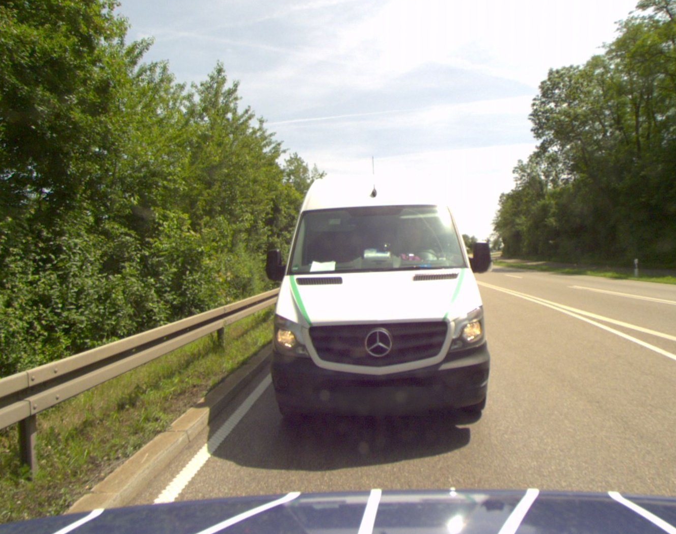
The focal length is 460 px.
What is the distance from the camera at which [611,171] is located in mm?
38836

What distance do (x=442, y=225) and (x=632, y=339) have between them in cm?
605

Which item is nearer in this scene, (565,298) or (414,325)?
(414,325)

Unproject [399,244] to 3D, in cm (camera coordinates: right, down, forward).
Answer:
(82, -29, 587)

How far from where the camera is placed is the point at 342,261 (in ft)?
18.2

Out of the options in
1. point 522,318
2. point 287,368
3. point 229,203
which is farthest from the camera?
point 229,203

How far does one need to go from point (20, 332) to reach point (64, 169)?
8.71ft

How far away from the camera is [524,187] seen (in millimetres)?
66550

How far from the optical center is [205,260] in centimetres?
1088

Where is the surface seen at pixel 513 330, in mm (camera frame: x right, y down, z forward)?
(3983, 1414, 10073)

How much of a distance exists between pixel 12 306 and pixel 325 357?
5171 millimetres

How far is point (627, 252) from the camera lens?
123ft

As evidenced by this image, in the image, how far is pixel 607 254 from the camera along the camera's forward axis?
133 ft

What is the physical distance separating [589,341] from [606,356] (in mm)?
1422

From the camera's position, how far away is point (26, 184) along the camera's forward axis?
793 cm

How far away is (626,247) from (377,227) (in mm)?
40673

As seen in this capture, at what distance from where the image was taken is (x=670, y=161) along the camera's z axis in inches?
1254

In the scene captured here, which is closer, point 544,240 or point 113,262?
point 113,262

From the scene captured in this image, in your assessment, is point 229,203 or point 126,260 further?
point 229,203

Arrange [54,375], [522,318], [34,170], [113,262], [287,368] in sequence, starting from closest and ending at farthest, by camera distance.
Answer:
[287,368] < [54,375] < [34,170] < [113,262] < [522,318]

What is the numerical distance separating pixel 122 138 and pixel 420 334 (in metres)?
6.78

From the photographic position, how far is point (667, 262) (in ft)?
101

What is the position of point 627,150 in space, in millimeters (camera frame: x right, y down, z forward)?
(28500, -11308, 42637)
